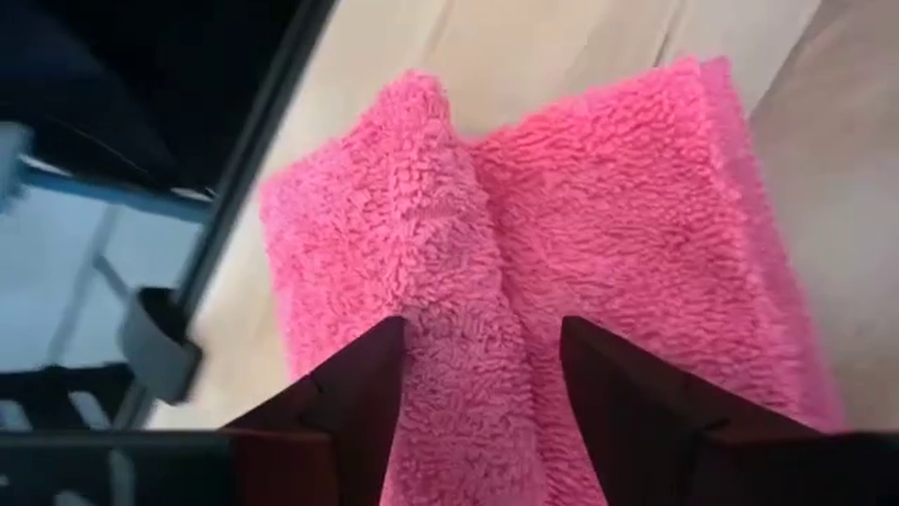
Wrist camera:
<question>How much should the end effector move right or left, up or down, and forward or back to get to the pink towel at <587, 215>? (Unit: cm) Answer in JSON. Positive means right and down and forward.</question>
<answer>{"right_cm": 2.1, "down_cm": -2.7, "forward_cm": 0.5}</answer>
